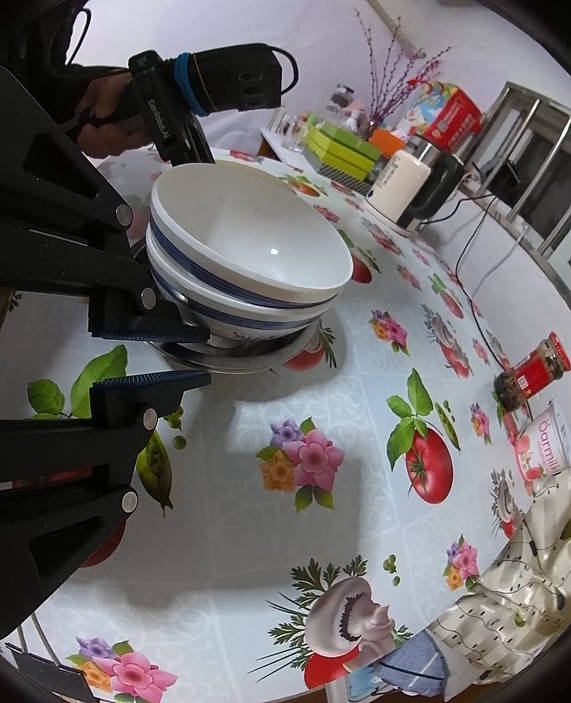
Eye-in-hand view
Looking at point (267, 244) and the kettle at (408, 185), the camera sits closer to point (267, 244).
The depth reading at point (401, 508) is 15 cm.
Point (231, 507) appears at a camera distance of 12 cm.
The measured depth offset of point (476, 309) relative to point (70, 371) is 35 cm.
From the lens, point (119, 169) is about 29 cm away.
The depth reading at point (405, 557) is 13 cm.
